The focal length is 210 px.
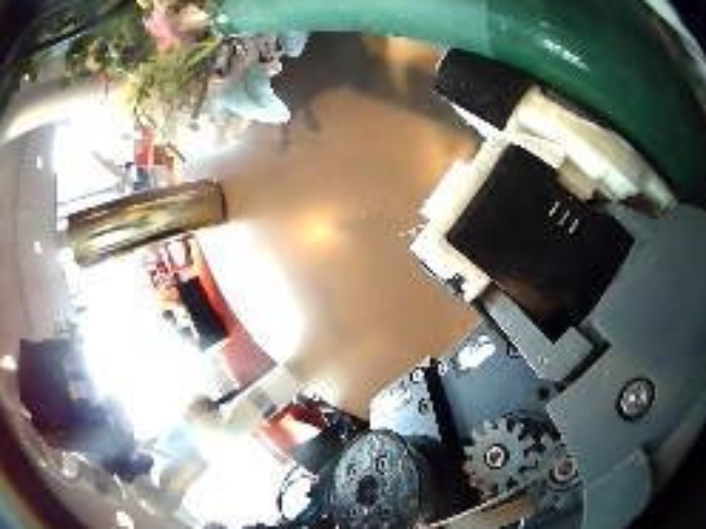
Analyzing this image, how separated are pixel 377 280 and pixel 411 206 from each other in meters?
0.083

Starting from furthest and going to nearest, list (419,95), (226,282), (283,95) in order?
(226,282) → (283,95) → (419,95)

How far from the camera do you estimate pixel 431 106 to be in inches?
4.96

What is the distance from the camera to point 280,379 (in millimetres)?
511

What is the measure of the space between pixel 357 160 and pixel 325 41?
0.431 feet

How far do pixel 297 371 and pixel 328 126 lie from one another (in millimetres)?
425

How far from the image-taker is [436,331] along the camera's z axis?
0.198 metres

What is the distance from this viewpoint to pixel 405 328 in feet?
0.716

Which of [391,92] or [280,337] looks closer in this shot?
[391,92]

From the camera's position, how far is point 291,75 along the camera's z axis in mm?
175

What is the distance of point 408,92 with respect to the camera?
129 mm

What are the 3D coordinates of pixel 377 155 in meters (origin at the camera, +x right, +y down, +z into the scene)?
(0.021, -0.092, 0.166)

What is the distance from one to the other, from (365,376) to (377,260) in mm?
183

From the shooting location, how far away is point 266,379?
51.2 cm

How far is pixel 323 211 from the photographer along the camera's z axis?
223mm

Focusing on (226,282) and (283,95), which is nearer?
(283,95)

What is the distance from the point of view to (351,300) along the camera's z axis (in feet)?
0.811

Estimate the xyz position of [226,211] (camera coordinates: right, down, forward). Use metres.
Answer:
(-0.233, -0.091, 0.352)

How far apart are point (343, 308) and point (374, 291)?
0.056 meters

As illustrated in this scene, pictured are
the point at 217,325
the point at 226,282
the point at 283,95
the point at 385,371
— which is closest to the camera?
the point at 283,95

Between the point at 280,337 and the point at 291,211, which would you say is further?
the point at 280,337

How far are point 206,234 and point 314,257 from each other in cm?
35.9

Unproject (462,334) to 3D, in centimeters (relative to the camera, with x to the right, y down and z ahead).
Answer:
(10.0, 6.6, 18.3)
